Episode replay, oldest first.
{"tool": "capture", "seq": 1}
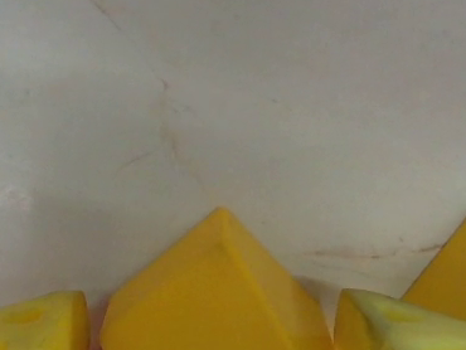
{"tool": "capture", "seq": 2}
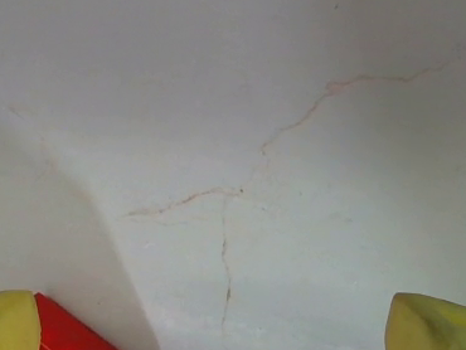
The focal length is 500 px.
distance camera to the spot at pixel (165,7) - 16 centimeters.
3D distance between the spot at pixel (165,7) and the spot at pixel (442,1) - 8 centimeters.
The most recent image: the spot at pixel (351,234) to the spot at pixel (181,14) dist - 9 centimeters.
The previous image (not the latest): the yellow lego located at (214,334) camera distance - 8 centimeters.
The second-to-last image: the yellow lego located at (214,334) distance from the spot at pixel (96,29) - 5 centimeters.
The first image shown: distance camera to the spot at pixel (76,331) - 9 centimeters.
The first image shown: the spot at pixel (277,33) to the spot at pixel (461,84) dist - 4 centimeters.
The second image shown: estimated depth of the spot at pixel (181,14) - 16 centimeters.
